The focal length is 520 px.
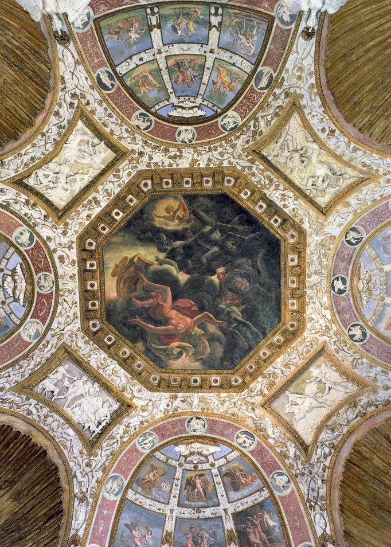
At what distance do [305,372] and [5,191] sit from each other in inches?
368

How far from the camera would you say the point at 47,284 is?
1421cm

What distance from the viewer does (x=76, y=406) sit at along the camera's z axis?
1412 centimetres

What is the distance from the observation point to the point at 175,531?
13847 mm

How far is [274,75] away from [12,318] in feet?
30.1

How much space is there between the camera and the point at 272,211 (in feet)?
46.6

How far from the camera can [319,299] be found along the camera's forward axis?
47.0 ft

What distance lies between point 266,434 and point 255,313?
3385mm

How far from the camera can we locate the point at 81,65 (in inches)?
482

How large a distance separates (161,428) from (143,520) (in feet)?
8.13

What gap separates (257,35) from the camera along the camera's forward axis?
1206 cm

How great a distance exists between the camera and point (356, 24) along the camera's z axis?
11.4 metres

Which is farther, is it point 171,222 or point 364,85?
point 171,222

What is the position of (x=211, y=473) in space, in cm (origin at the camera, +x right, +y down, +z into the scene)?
(44, 563, 1440)

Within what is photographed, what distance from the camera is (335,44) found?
38.5 feet

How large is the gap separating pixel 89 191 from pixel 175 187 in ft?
7.65

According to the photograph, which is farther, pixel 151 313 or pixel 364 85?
pixel 151 313

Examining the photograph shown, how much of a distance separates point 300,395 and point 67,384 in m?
6.48

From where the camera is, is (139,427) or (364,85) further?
(139,427)

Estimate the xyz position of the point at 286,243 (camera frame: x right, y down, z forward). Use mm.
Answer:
(2522, -814, 14369)

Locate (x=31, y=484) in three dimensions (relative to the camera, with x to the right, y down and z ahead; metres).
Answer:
(-4.11, 5.31, 12.83)
